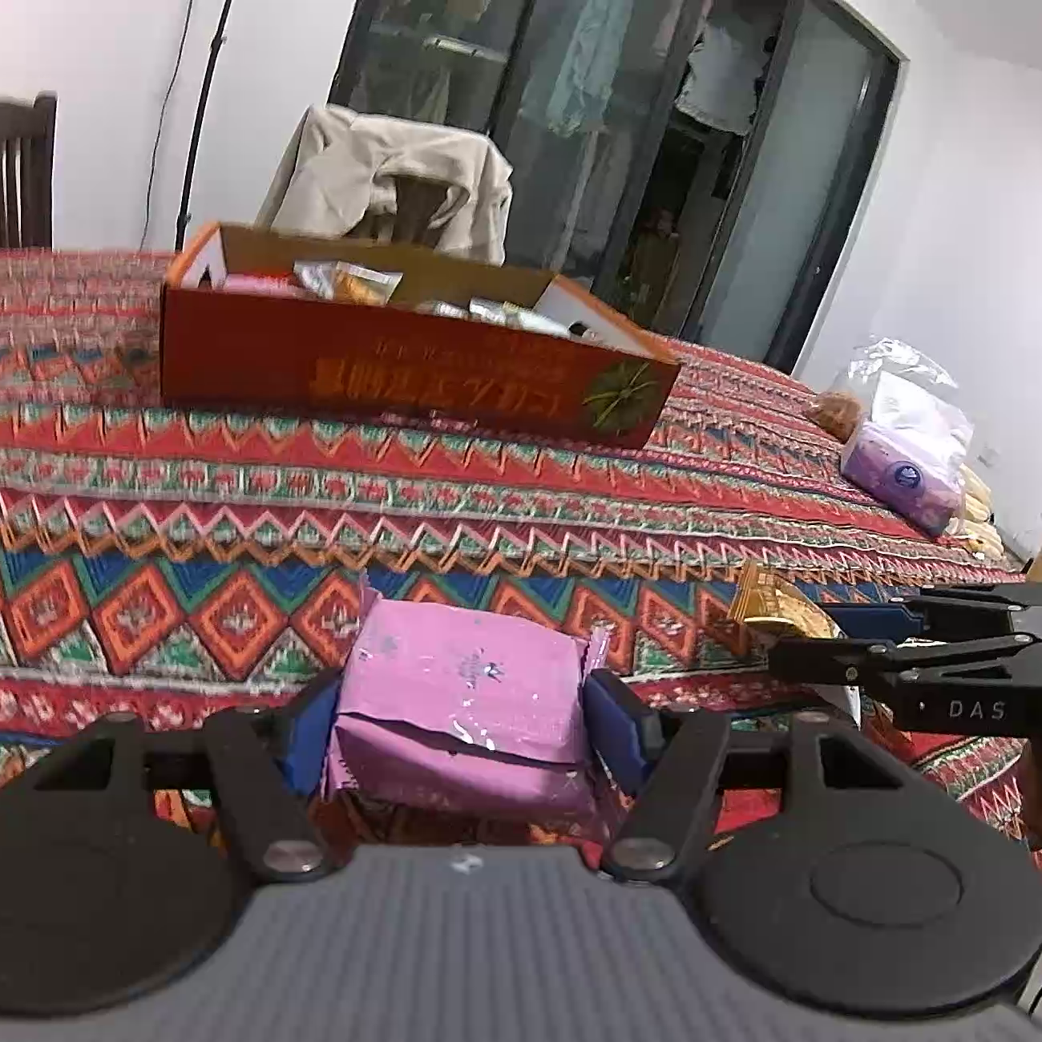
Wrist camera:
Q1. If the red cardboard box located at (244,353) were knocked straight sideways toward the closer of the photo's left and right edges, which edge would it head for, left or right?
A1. left

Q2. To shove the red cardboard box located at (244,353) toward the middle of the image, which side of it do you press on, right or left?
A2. left

